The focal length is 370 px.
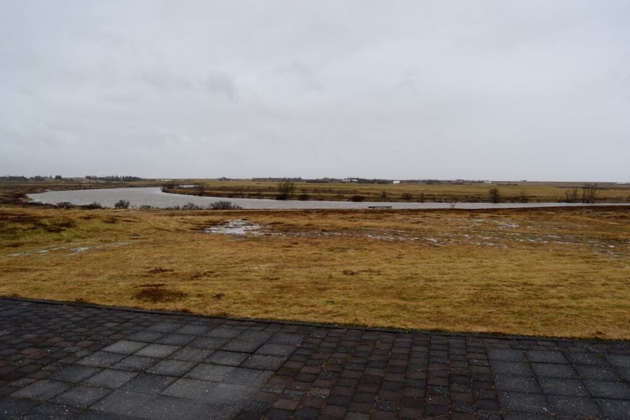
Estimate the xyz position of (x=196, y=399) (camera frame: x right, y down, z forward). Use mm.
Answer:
(-1396, 2237, 4336)

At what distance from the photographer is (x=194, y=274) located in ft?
36.7

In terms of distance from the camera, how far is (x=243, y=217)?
34500 millimetres

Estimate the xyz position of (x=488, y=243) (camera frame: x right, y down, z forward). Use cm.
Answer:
(870, 168, 1842)

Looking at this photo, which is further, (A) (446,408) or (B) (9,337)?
(B) (9,337)

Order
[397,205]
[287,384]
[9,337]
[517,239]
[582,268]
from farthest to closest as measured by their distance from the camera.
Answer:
[397,205]
[517,239]
[582,268]
[9,337]
[287,384]

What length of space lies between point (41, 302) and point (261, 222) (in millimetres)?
22075

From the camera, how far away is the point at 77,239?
18766 millimetres

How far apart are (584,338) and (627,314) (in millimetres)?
2095

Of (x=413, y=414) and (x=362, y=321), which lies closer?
(x=413, y=414)

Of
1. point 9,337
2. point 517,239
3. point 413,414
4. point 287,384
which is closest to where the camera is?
point 413,414

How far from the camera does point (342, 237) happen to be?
20828 millimetres

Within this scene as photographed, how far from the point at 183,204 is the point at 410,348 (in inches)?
2465

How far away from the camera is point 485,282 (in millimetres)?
9938

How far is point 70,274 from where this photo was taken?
11.2 metres

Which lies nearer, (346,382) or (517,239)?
(346,382)

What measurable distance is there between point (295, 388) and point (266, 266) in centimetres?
815

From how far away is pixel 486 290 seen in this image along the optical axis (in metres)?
9.01

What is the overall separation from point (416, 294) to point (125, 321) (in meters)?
6.25

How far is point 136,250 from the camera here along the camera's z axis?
1590 cm

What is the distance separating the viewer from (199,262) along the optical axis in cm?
1332

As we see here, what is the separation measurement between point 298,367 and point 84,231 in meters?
19.6

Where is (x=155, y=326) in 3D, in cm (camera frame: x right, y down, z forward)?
(-292, 213, 676)
